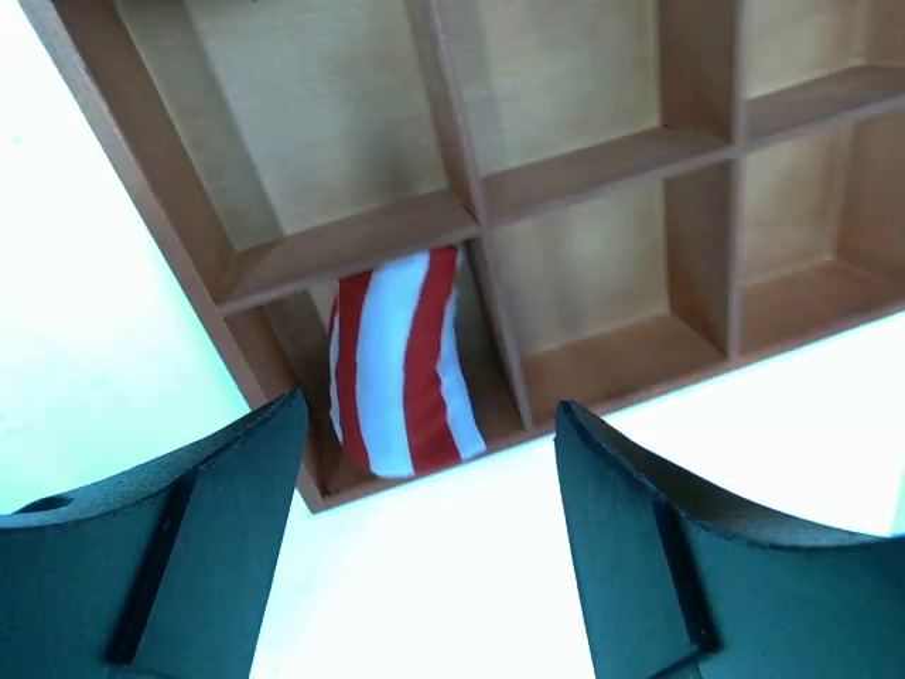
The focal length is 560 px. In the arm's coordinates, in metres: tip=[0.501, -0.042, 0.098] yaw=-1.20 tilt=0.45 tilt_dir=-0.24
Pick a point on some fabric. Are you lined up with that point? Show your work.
Fabric: at (400, 406)
Spot straight below the gripper: (402, 342)
Error right in the image ≈ -0.002 m
Error up in the image ≈ -0.022 m
Image right, in the arm's axes = (cos(yaw), sin(yaw)) = (cos(-1.20), sin(-1.20)) = (0.362, -0.932)
Image up, in the arm's axes = (-sin(yaw), cos(yaw)) = (0.932, 0.362)
Move = error right × image right + error up × image up = -0.002 × (0.362, -0.932) + (-0.022) × (0.932, 0.362) = (-0.021, -0.006) m
New position = tip + move = (0.501, -0.042) + (-0.021, -0.006) = (0.480, -0.048) m
Length of the move = √((-0.021)² + (-0.006)²) = 0.022 m
Lined up (within 0.02 m)? 0.022 ≥ 0.02, so no
